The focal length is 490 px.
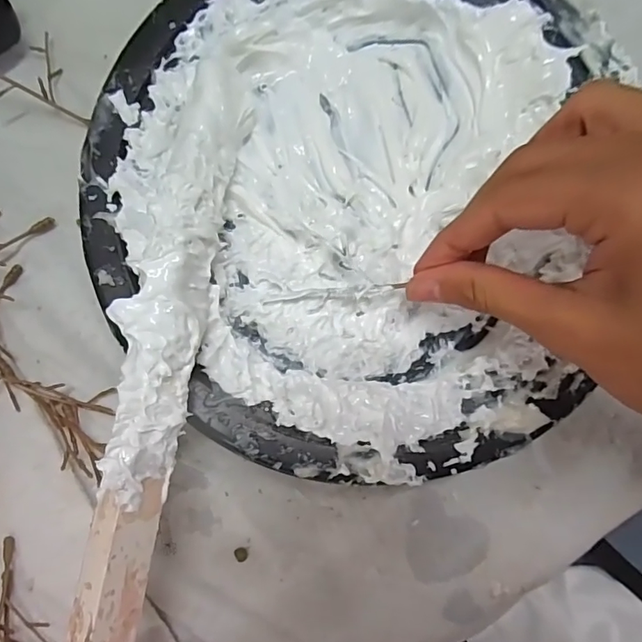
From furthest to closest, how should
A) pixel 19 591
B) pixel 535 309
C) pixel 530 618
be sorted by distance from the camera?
pixel 530 618 → pixel 19 591 → pixel 535 309

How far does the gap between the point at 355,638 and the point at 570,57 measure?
308 millimetres

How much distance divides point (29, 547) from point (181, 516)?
0.083 m

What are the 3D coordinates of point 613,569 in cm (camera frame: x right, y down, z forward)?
(21.2, 18.6, 37.7)

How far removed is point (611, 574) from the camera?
14.63 inches

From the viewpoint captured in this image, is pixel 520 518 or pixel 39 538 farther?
pixel 520 518

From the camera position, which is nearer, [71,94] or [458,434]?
[458,434]

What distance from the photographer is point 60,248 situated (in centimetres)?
26.1

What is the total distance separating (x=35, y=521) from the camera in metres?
0.230

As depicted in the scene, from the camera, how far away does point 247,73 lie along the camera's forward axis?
266 mm

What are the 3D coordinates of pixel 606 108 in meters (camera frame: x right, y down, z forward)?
(0.097, -0.072, 0.201)

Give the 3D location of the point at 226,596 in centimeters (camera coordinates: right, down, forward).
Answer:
(-5.0, 14.7, 23.8)

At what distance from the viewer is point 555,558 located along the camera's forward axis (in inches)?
10.24

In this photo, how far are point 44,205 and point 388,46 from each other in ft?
0.664

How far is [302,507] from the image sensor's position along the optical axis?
250mm

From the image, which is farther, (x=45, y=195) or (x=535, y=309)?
(x=45, y=195)

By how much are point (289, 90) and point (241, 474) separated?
0.201m

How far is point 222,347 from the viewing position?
0.223 metres

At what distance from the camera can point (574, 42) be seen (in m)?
0.281

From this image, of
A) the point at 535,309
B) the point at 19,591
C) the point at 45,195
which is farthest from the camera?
the point at 45,195

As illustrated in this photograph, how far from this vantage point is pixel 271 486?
0.823 feet

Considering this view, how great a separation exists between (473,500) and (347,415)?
9.7 centimetres

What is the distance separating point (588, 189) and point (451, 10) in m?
0.155
